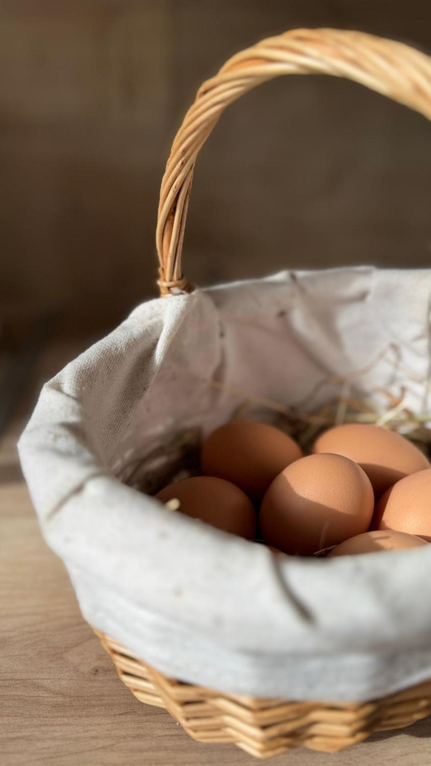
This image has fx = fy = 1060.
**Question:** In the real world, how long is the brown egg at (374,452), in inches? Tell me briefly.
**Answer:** Looks like 2.1 inches.

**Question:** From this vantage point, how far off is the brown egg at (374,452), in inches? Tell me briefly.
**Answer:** Approximately 19.6 inches.

